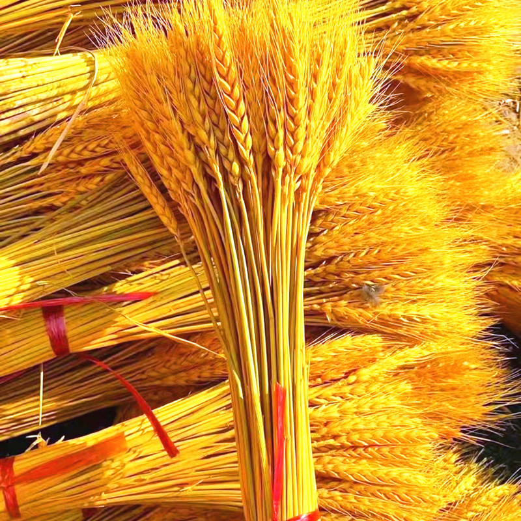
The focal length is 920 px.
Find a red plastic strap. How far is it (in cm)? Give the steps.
Location: (75, 460)
Edge pixels: (14, 482), (125, 441)
Apparent size = sqrt((125 - 14)**2 + (482 - 441)**2) = 118 px
Real size ~ 9.5 cm
Depth = focal length * real size / apparent size = 920 * 9.5 / 118 = 74.1 cm
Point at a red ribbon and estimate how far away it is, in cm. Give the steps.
Location: (142, 406)
Edge pixels: (83, 353), (178, 453)
Apparent size = sqrt((178 - 83)**2 + (453 - 353)**2) = 138 px
Real size ~ 11.0 cm
Depth = focal length * real size / apparent size = 920 * 11.0 / 138 = 73.3 cm
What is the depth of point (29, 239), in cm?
74.7
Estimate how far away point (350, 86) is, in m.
0.654
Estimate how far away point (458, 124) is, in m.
0.867
